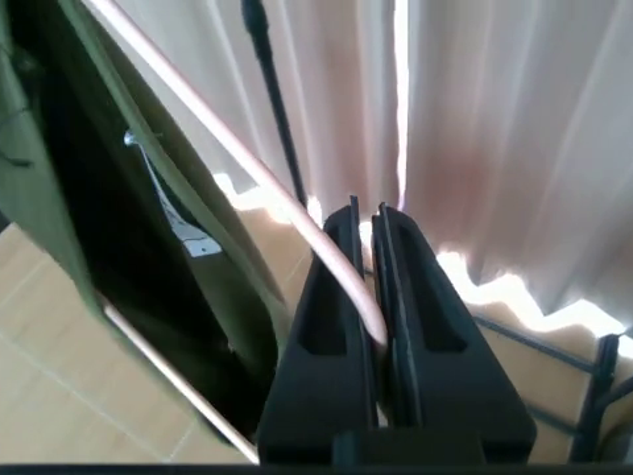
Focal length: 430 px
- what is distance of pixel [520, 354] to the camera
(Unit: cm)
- I'd say 107.0 centimeters.
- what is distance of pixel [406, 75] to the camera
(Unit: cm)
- I'd say 72.6 centimeters.
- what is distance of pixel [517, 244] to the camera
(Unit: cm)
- I'd say 98.8 centimeters.
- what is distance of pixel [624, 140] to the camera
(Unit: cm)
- I'd say 60.9 centimeters.
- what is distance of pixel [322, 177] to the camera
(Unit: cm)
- I'd say 113.0 centimeters.
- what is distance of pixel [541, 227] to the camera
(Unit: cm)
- I'd say 89.1 centimeters.
